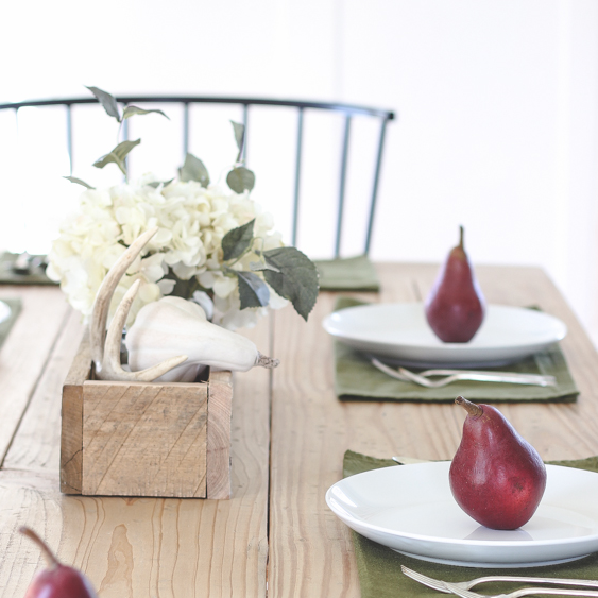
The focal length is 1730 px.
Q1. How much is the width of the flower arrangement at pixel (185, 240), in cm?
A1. 23.5

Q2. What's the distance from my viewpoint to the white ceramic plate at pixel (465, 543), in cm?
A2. 132.4

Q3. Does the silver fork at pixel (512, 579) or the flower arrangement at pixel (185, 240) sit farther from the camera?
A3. flower arrangement

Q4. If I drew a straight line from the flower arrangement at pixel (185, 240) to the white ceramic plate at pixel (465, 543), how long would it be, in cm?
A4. 46.5

